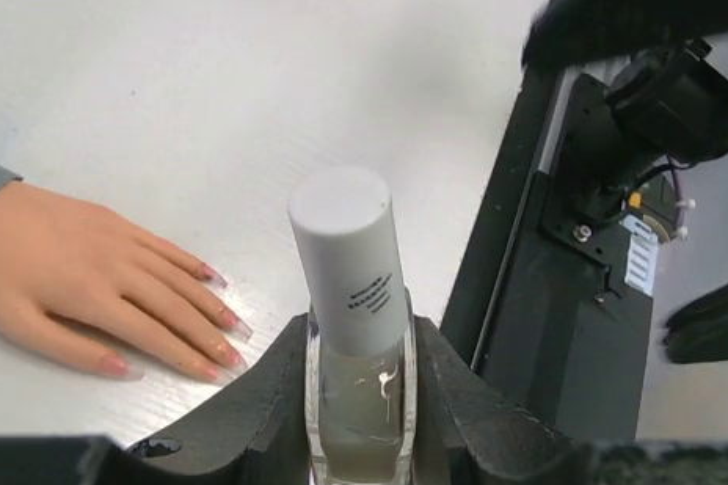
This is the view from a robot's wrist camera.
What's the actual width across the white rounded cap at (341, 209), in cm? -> about 1.4 centimetres
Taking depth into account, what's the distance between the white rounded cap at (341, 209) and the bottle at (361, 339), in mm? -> about 25 millimetres
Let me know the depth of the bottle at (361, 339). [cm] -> about 10.2 centimetres
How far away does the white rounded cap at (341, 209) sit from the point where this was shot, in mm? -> about 87 millimetres
